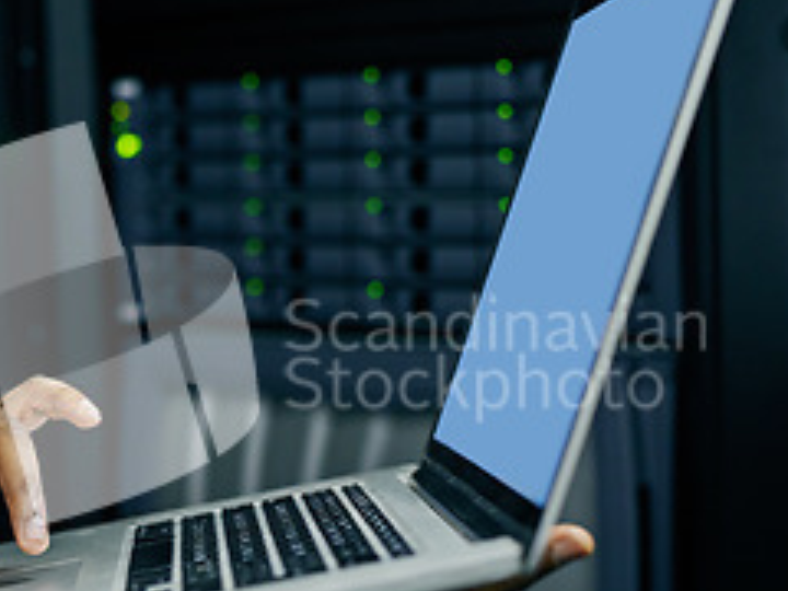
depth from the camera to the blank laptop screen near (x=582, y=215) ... 0.558 m
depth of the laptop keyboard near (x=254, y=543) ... 0.542 m
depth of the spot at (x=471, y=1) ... 0.818 m
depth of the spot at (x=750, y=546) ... 0.747 m
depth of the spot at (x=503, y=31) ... 0.811 m
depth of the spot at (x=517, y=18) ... 0.807 m
